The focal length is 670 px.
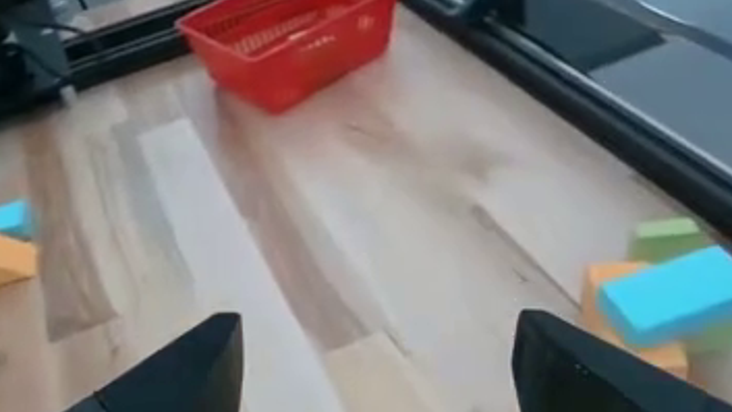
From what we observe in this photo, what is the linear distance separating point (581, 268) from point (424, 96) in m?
0.20

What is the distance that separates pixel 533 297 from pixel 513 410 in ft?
0.23

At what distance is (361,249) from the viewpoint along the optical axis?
400 mm

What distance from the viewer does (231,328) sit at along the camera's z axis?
0.318 ft

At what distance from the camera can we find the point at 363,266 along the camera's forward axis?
0.39m

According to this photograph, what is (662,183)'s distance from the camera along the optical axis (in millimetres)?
409

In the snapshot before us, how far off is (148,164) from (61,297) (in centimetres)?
13.0

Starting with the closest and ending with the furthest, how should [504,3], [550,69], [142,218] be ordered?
1. [142,218]
2. [550,69]
3. [504,3]

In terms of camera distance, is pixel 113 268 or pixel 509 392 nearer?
pixel 509 392

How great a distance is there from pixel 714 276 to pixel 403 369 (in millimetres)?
145

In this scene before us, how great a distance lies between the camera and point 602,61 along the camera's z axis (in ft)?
7.19

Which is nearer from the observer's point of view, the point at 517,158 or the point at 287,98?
the point at 517,158

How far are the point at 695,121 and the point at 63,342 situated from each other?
6.216ft

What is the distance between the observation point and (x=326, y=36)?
20.06 inches

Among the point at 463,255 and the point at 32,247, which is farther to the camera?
the point at 32,247

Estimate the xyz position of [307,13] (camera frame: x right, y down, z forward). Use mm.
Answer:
(-54, -175, 616)

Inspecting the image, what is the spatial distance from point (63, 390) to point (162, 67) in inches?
13.60

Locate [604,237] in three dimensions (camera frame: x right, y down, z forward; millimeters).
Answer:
(132, 18, 386)

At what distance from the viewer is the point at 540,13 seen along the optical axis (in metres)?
2.49

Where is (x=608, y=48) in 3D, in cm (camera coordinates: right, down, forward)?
(77.6, -50.5, 224.3)

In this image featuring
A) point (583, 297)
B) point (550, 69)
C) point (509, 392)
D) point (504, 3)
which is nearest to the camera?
point (509, 392)

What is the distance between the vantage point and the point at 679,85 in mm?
2036

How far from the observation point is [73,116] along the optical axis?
21.95 inches
